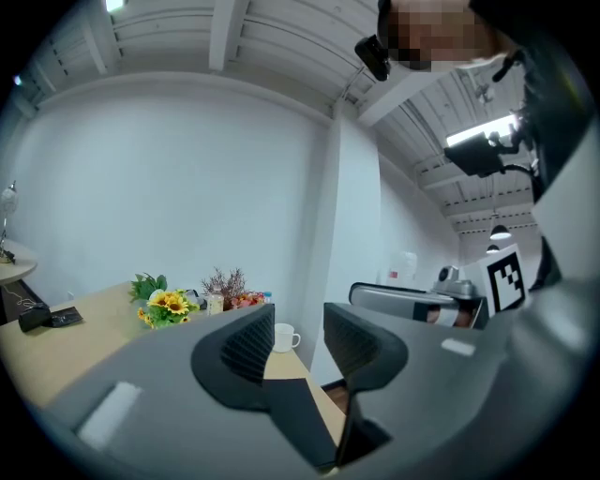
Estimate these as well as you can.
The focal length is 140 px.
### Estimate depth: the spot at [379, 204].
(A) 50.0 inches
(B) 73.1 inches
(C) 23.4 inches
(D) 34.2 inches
A

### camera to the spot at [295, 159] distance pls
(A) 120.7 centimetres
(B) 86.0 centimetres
A

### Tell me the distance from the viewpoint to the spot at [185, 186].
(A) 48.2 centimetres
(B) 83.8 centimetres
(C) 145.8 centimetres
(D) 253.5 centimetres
B

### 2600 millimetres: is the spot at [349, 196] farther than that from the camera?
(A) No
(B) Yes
A

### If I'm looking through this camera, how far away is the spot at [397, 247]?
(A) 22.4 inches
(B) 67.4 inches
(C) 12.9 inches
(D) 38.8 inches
B

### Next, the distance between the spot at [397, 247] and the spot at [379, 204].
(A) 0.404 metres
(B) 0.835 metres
B

